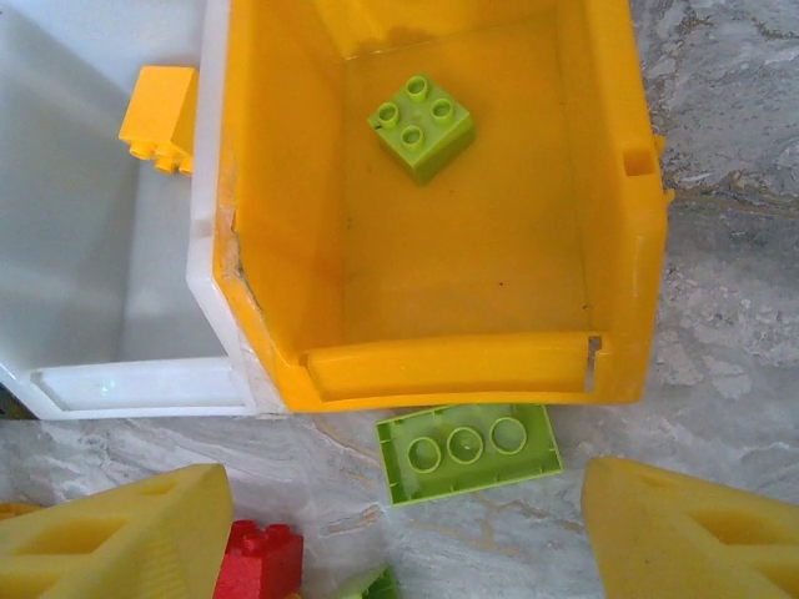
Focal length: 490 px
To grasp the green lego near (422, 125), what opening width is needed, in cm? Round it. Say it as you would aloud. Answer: four centimetres
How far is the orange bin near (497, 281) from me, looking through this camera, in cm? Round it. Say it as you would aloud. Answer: twenty centimetres
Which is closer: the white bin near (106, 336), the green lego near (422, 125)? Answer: the green lego
